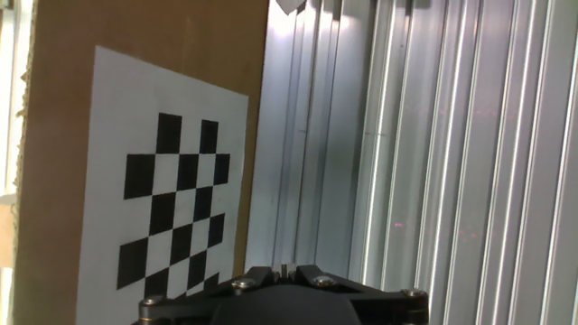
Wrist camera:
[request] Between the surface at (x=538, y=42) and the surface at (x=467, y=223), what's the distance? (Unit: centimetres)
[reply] 19.9 centimeters
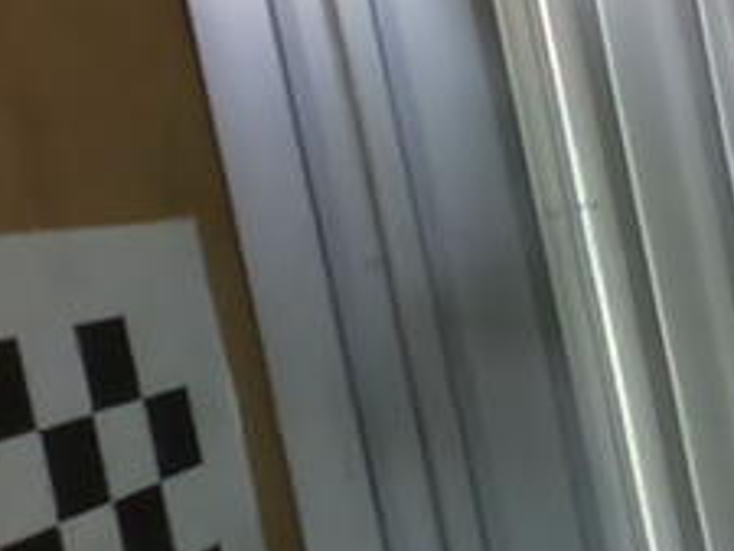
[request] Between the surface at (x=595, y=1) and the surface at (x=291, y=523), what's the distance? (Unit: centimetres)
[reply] 24.1 centimeters
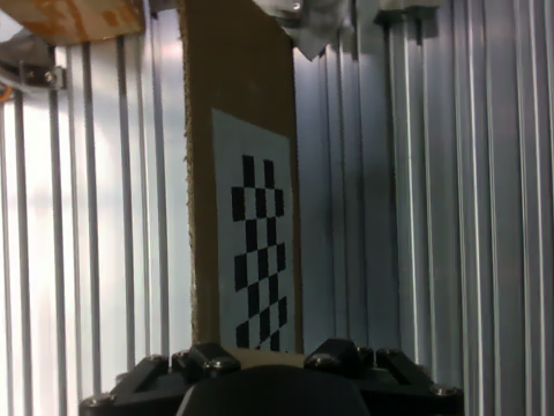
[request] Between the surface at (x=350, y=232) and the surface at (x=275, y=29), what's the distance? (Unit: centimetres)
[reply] 25.2 centimeters
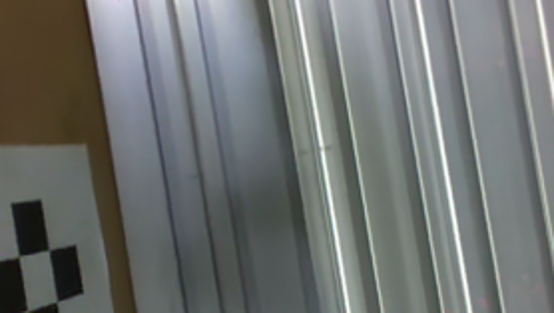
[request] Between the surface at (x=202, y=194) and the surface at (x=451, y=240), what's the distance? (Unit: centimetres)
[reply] 16.8 centimeters
